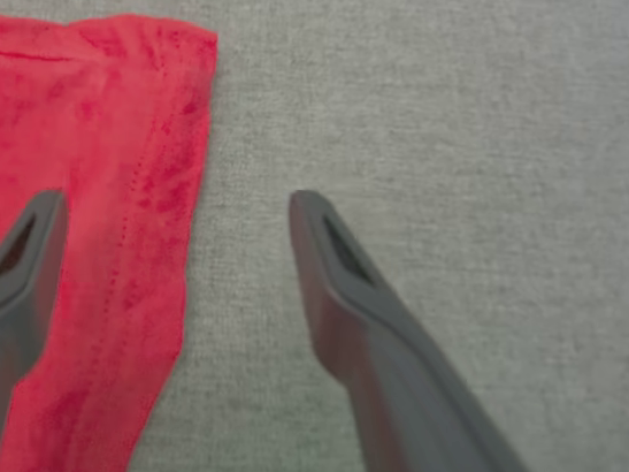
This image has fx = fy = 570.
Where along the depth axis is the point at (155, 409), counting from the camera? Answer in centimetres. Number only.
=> 13.4
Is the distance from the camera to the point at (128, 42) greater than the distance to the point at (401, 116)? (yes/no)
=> no
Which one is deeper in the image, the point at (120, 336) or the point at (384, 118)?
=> point at (384, 118)
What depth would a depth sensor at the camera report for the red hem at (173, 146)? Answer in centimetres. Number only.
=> 14.8
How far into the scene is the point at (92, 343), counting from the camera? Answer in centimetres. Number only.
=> 12.9
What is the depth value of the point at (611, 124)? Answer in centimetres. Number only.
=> 19.7
